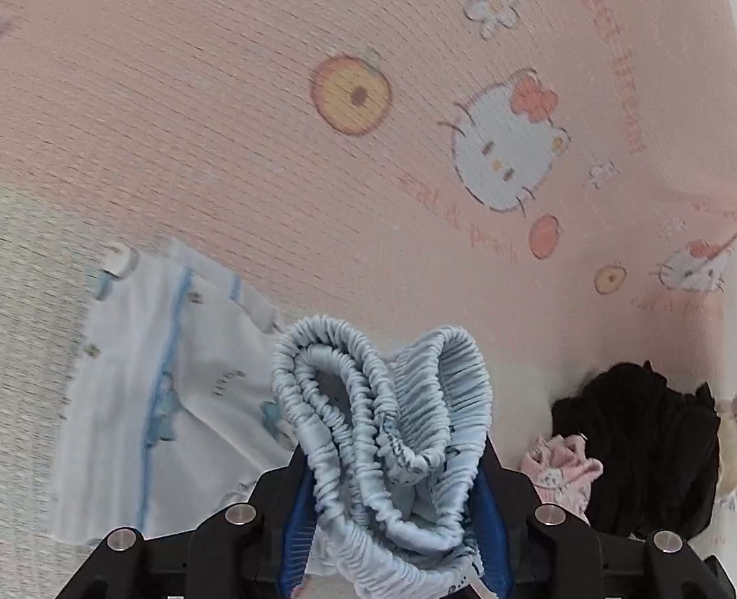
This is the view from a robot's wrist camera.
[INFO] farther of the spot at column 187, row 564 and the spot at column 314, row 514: The spot at column 314, row 514.
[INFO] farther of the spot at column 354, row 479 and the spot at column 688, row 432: The spot at column 688, row 432.
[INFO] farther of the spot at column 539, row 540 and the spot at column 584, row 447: The spot at column 584, row 447.
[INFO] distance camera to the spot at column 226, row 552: 0.066 metres.
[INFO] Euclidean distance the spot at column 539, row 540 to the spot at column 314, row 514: 0.056 metres.
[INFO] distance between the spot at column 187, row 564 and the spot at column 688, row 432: 0.536 metres.
